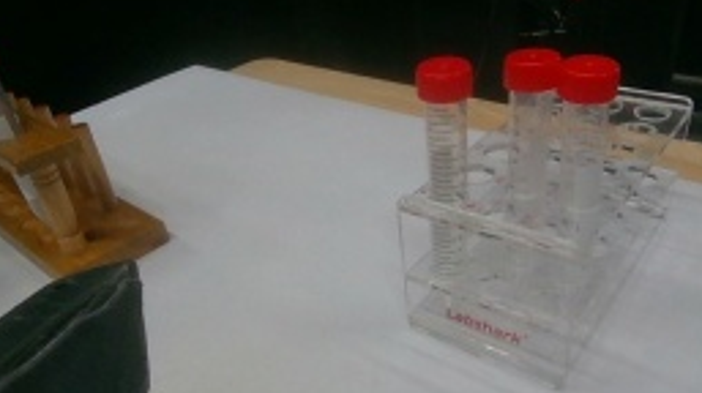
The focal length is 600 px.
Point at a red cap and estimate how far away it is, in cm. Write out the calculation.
Position in the image: (443, 69)
Opposite edges: (416, 79), (471, 79)
Size in the image = 471 - 416 = 55 px
Real size ≈ 2.0 cm
Distance from the camera = focal length · real size / size in the image = 600 · 2.0 / 55 = 21.8 cm
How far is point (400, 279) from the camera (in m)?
0.325
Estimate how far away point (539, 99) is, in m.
0.226
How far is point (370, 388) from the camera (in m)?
0.265
